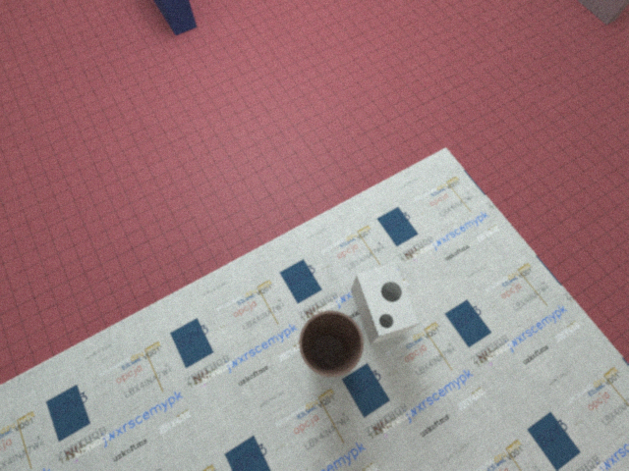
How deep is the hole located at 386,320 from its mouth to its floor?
about 0.030 m
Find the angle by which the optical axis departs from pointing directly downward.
about 22°
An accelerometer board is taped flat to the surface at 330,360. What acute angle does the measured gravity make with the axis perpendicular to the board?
about 0°
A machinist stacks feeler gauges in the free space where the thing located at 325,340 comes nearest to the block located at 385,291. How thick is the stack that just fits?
about 0.025 m
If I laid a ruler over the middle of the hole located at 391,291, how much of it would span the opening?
about 0.026 m
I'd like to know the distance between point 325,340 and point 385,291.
about 0.104 m
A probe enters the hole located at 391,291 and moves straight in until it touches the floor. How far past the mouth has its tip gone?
about 0.042 m
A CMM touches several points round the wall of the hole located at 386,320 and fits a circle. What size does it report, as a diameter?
about 0.017 m
